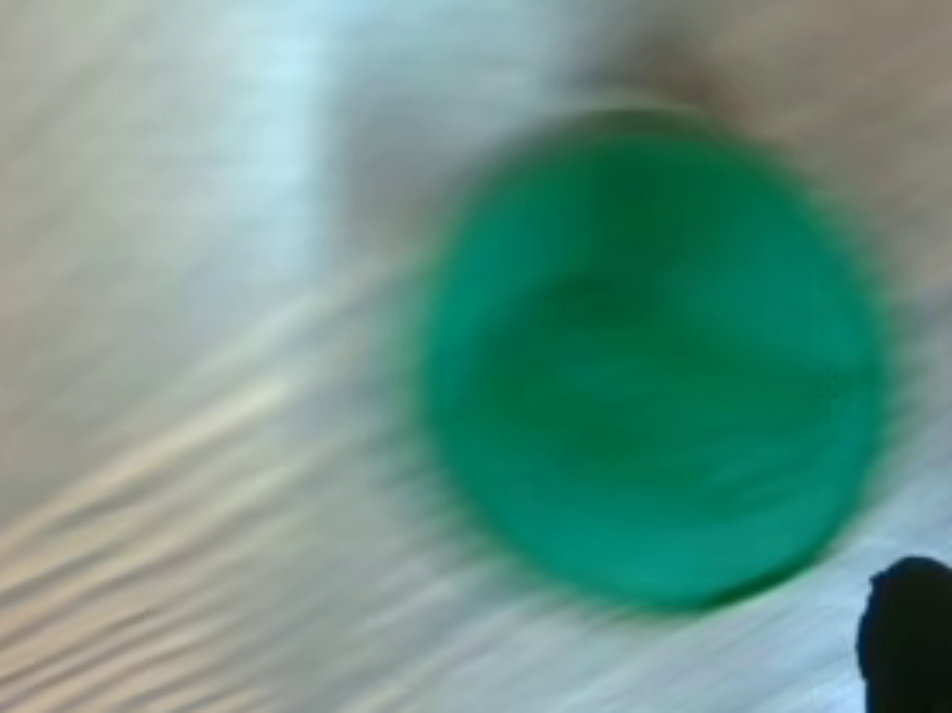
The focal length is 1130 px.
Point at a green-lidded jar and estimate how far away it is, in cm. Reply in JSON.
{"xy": [656, 372], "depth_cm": 15.1}
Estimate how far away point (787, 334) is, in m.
0.15
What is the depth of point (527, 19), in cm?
21.9
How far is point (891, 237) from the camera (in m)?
0.21
